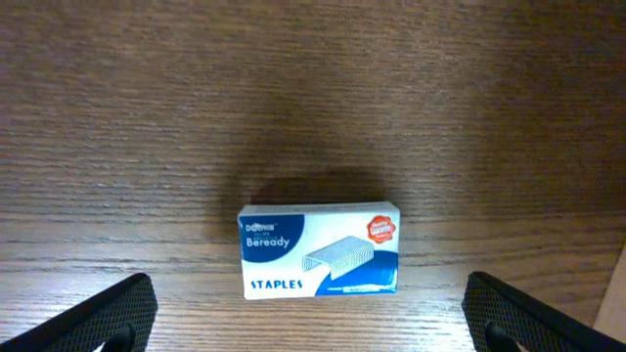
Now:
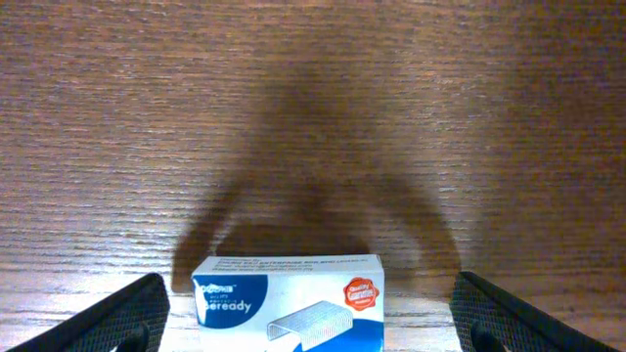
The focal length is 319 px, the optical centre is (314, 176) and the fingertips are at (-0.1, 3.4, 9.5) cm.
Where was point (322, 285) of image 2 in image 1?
[349, 222]
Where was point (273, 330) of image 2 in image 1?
[307, 262]
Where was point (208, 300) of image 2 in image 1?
[252, 238]
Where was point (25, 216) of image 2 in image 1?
[75, 170]
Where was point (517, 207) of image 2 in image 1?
[500, 164]
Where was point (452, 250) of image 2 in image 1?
[449, 199]
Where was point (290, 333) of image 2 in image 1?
[322, 265]
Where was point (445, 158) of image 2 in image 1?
[446, 122]
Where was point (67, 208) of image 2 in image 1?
[115, 163]
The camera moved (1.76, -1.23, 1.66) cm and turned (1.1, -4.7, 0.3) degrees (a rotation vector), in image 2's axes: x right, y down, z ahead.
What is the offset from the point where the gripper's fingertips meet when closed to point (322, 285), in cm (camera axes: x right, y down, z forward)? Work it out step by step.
Same point in image 1: (349, 222)
Lens distortion: small
Corrected for the turn = (349, 222) rotated by (-1.1, 4.7, -0.3) degrees = (376, 229)
Parallax in y = 229 - 285 = -56 px
Pixels from centre = 229 - 176 = 53 px
Depth = (focal length * move down - pixels from centre * move ahead) / parallax = (319 * (-1.23) - 53 * 1.66) / (-56) = (-392.37 - 87.98) / (-56) = -480.35 / (-56) = 8.6 cm
Right of the camera = (x - centre x) * depth / focal length = (322 - 314) * 8.6 / 319 = 0.2 cm
Down from the camera = (y - centre y) * depth / focal length = (285 - 176) * 8.6 / 319 = 2.9 cm
Offset = (right, down, depth) - fingertips = (0.2, 2.9, 8.6) - (-0.1, 3.4, 9.5) = (0.3, -0.5, -0.9) cm
If I closed now, would that point be between the fingertips? yes
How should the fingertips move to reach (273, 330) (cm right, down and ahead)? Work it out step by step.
Same point in image 1: (307, 262)
Lens distortion: small
Corrected for the turn = (307, 262) rotated by (-1.1, 4.7, -0.3) degrees = (334, 269)
Parallax in x = 334 - 273 = 61 px
Pixels from centre = 334 - 314 = 20 px
Depth = (focal length * move right - pixels from centre * move ahead) / parallax = (319 * 1.76 - 20 * 1.66) / 61 = (561.44 - 33.2) / 61 = 528.24 / 61 = 8.7 cm
Right of the camera = (x - centre x) * depth / focal length = (273 - 314) * 8.7 / 319 = -1.1 cm
Down from the camera = (y - centre y) * depth / focal length = (330 - 176) * 8.7 / 319 = 4.2 cm
Offset = (right, down, depth) - fingertips = (-1.1, 4.2, 8.7) - (-0.1, 3.4, 9.5) = (-1.0, 0.8, -0.8) cm
If I closed now, would that point be between the fingertips? yes
